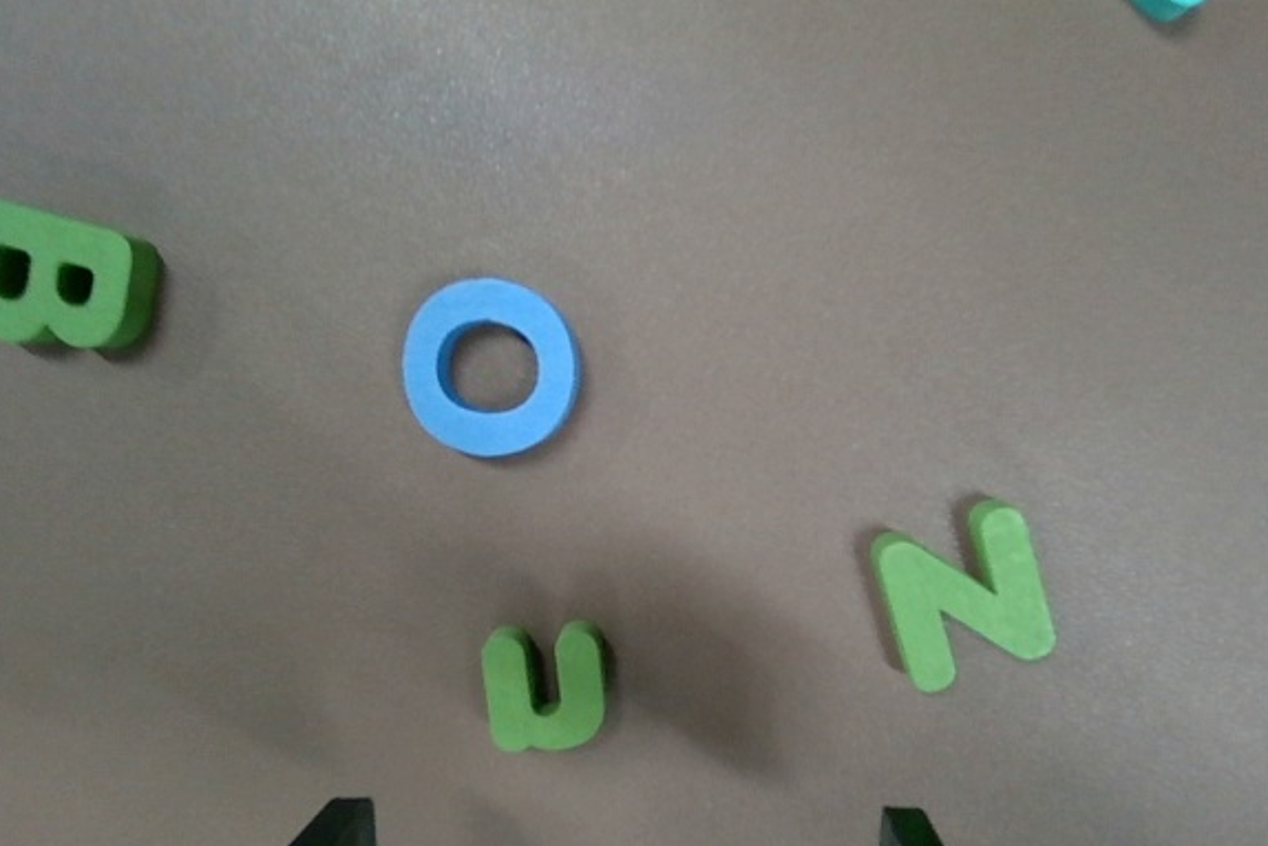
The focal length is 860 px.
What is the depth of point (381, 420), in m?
0.168
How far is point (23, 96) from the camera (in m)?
0.158
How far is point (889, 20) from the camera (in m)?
0.156
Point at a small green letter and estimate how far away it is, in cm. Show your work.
Position in the image: (49, 277)
Edges: (58, 339), (66, 220)
Size in pixels = √((66 − 58)² + (339 − 220)²) = 119 px
Actual size ≈ 2.2 cm
Distance from the camera = focal length × actual size / size in pixels = 860 × 2.2 / 119 = 15.9 cm
